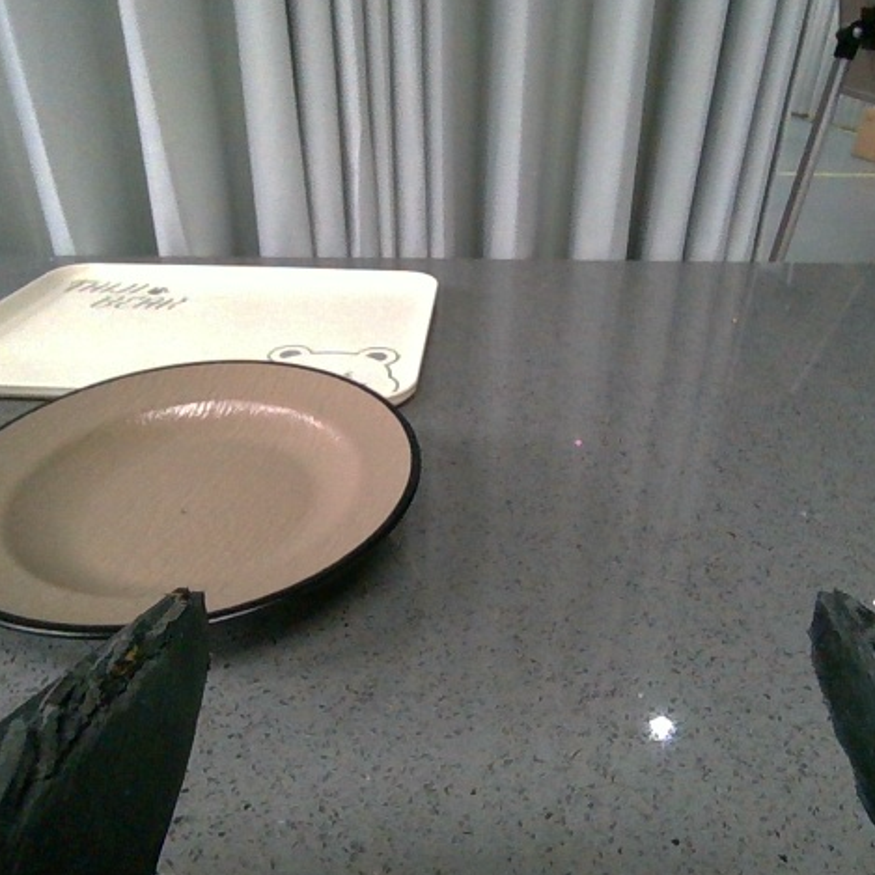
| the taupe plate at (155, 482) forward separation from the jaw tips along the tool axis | 10in |
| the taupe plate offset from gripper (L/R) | left by 6in |
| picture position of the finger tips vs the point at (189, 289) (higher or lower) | lower |
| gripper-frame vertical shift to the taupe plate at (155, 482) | down by 6in |
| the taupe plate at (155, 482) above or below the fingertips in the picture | above |
